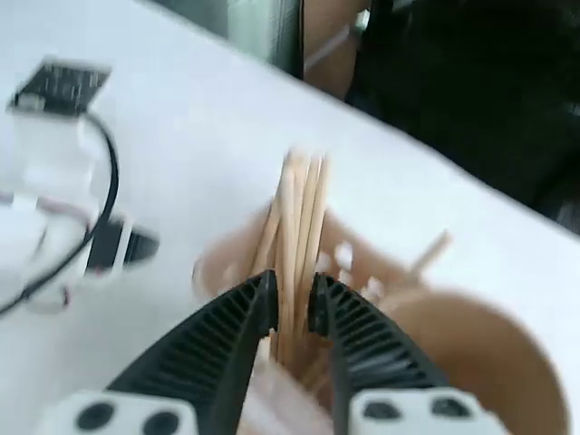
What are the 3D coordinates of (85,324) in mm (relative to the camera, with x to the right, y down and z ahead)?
(-160, 80, 307)

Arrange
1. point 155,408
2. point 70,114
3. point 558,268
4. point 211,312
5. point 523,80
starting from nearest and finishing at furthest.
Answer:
point 155,408 → point 211,312 → point 70,114 → point 558,268 → point 523,80

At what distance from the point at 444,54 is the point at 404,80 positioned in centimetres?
7.6

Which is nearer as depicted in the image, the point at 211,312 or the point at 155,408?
the point at 155,408

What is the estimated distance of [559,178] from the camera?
65.9 centimetres

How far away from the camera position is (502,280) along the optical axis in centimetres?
35.7

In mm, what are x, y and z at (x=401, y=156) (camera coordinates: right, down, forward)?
(106, -64, 421)

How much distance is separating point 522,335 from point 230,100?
0.373 meters

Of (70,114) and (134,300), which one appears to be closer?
(70,114)

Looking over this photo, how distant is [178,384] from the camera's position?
3.27 inches

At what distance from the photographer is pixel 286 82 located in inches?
18.28

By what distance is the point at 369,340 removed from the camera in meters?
0.098

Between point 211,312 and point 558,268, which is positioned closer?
point 211,312

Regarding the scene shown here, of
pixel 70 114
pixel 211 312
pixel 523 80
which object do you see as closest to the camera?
pixel 211 312

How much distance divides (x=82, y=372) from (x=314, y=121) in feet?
1.011

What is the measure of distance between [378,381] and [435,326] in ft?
0.282

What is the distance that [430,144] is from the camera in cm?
73.4

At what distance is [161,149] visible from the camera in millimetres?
398

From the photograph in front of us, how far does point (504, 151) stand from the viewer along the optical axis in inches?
26.53

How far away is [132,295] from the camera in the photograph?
1.056 feet

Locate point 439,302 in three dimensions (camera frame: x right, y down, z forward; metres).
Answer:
(0.054, 0.032, 0.156)

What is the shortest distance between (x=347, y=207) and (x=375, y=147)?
8.3 centimetres

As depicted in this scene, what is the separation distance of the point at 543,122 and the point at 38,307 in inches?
26.39
